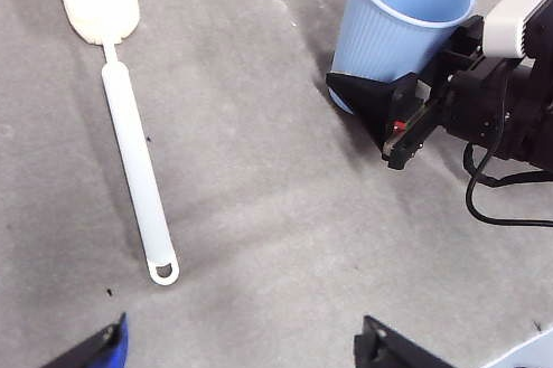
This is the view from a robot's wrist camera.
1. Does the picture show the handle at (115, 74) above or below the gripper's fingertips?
The handle at (115, 74) appears above the gripper's fingertips in the picture.
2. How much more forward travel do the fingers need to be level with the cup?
Around 24.6cm to go.
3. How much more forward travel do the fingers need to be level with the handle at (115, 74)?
Around 27.2cm to go.
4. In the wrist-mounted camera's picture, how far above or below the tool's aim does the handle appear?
Jog 5.0cm up.
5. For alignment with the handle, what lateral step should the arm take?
Maybe 9.3cm to the left.
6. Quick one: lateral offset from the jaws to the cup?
Around 10.0cm to the right.
